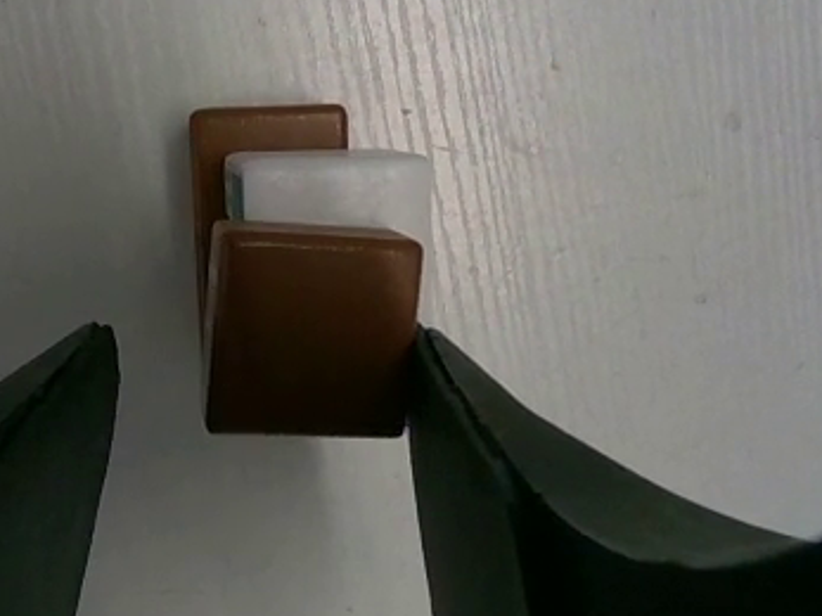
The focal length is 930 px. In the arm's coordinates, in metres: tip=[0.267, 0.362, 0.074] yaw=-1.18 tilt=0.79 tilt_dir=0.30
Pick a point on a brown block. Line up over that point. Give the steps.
Brown block: at (311, 321)
Going straight down, the gripper lands at: (259, 349)
Offset right in the picture ≈ 0.007 m
Offset up in the picture ≈ 0.007 m
Picture right, in the arm's axes = (cos(yaw), sin(yaw)) = (cos(-1.18), sin(-1.18)) = (0.381, -0.925)
Picture up, in the arm's axes = (-sin(yaw), cos(yaw)) = (0.925, 0.381)
Move = offset right × picture right + offset up × picture up = 0.007 × (0.381, -0.925) + 0.007 × (0.925, 0.381) = (0.009, -0.004) m
New position = tip + move = (0.267, 0.362) + (0.009, -0.004) = (0.276, 0.358) m
Distance to move = √(0.009² + (-0.004)²) = 0.010 m
Already lined up (within 0.02 m)? 0.010 < 0.02, so yes
